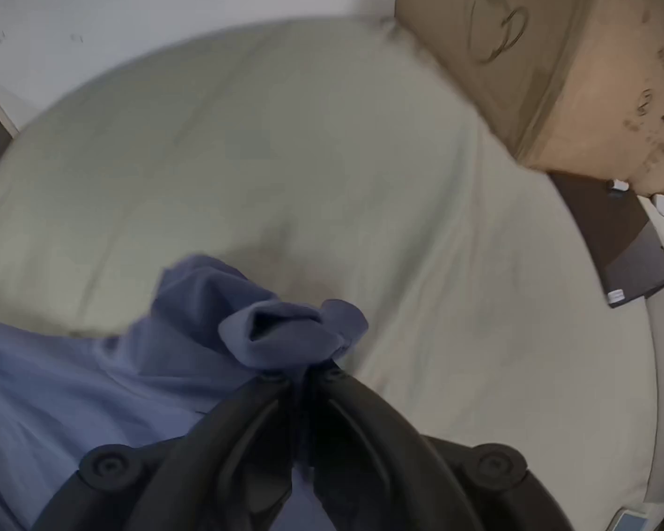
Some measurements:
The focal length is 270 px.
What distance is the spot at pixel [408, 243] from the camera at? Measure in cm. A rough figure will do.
Roughly 18 cm.
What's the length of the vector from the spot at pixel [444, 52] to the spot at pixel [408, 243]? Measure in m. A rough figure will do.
Roughly 0.38 m.
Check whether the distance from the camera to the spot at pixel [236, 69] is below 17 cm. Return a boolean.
False
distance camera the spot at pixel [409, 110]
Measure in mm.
Roughly 257 mm.
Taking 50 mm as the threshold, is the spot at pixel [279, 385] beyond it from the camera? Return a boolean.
True
